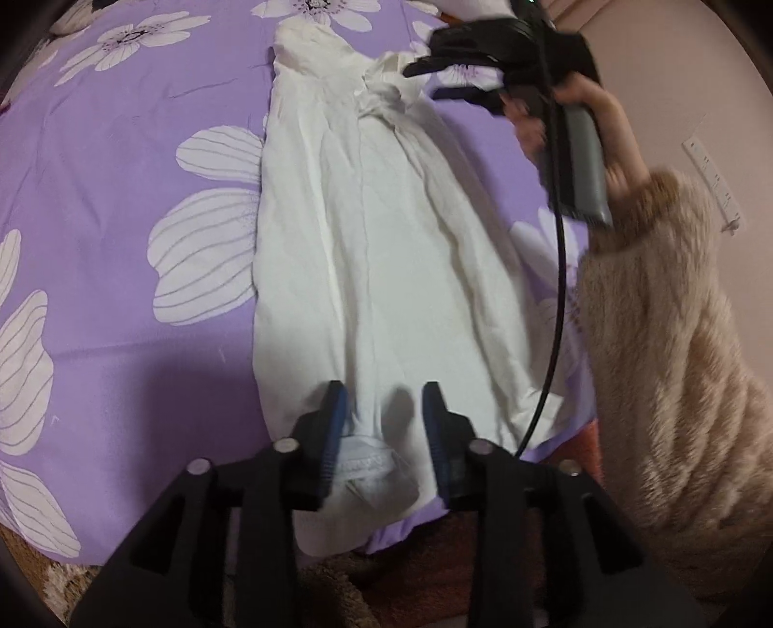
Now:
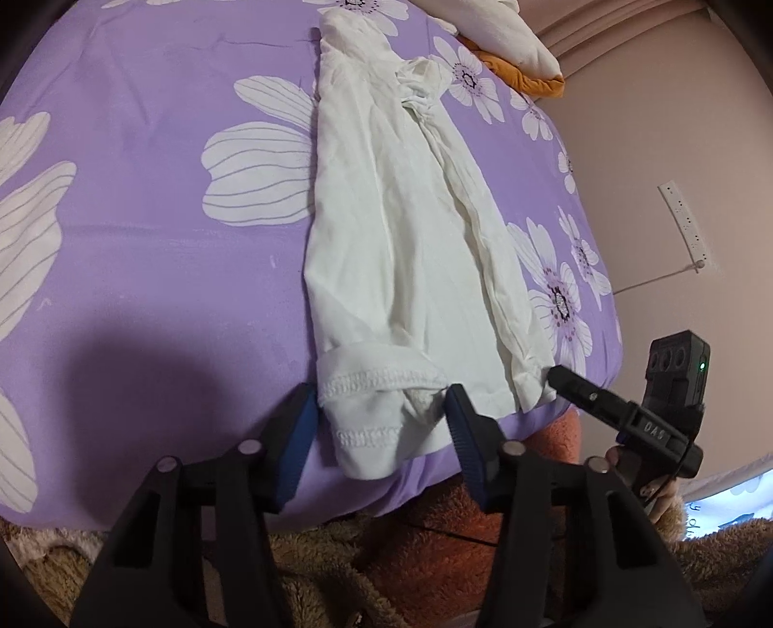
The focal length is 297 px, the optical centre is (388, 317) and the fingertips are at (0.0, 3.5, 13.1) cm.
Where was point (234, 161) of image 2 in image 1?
[178, 249]
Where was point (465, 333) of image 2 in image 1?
[450, 384]
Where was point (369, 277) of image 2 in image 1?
[316, 361]
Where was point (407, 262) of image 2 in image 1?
[353, 337]
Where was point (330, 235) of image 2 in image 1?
[269, 322]
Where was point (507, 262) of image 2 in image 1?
[501, 286]
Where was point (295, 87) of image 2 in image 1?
[243, 131]
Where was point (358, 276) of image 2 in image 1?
[304, 364]
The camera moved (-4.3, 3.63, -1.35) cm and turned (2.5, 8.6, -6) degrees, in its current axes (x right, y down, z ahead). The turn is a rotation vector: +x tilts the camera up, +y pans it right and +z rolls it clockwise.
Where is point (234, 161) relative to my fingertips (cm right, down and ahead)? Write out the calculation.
Match in image 1: (178, 249)
Lens distortion: too large to triangulate
Depth by eye ≈ 11.5 cm
Right of the camera ≈ -7.5 cm
Down from the camera ≈ -7.6 cm
Offset = (right, down, depth) − fingertips = (-7.5, -7.6, 11.5) − (0.0, 3.5, 13.1) = (-7.5, -11.1, -1.6) cm
If I closed now, would that point be between the fingertips? no
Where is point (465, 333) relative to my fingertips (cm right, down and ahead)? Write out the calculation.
Match in image 1: (450, 384)
Lens distortion: small
Without the rotation = (450, 384) rotated by (-2.5, -8.6, 6) degrees = (397, 400)
Parallax in x = 397 − 465 = -68 px
Pixels from centre = 397 − 388 = 9 px
Depth = (focal length × move right − pixels from centre × move ahead) / parallax = (297 × (-4.3) − 9 × (-1.35)) / (-68) = (-1277.1 − (-12.15)) / (-68) = -1264.95 / (-68) = 18.6 cm
Right of the camera ≈ 5.0 cm
Down from the camera ≈ 1.0 cm
Offset = (right, down, depth) − fingertips = (5.0, 1.0, 18.6) − (0.0, 3.5, 13.1) = (5.0, -2.5, 5.5) cm
If I closed now, would that point be between the fingertips? no
